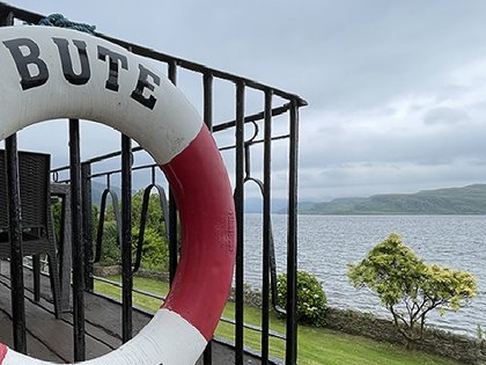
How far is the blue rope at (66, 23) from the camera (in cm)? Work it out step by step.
Edges: (40, 19), (95, 28)
True size ~ 12.6 cm
Size in the image = sqrt((95 - 40)**2 + (28 - 19)**2) = 56 px
Focal length ~ 400 px
Depth = focal length * true size / size in the image = 400 * 12.6 / 56 = 90.0 cm
